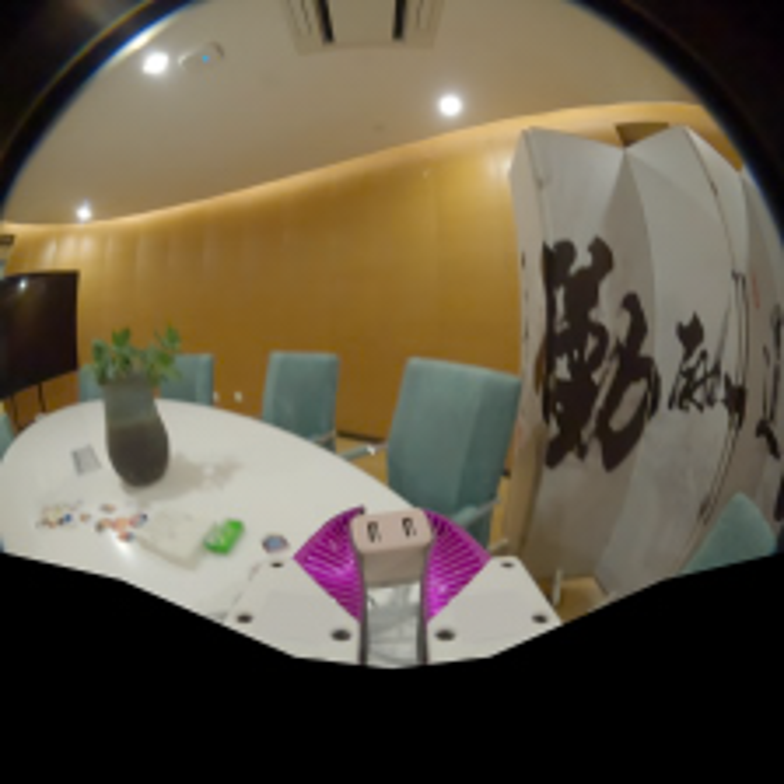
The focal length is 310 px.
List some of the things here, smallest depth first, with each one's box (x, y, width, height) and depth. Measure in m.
1. green packet: [203, 518, 42, 35]; 0.417 m
2. teal chair: [382, 357, 140, 189]; 0.953 m
3. teal chair: [262, 350, 78, 102]; 1.477 m
4. teal chair: [161, 354, 53, 52]; 1.635 m

